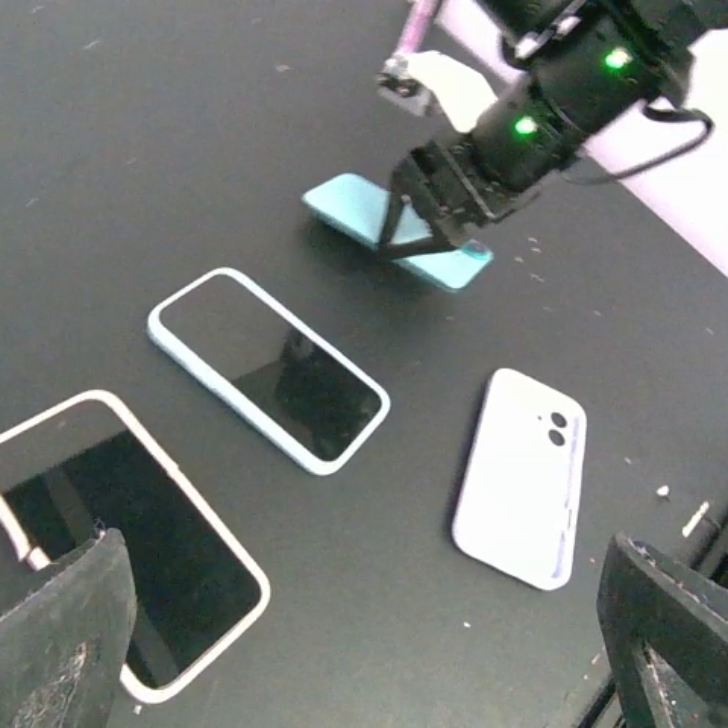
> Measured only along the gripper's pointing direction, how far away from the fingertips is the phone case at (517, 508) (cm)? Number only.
23.7
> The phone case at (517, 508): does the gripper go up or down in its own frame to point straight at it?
down
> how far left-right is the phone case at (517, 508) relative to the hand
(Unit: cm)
right: 9.6
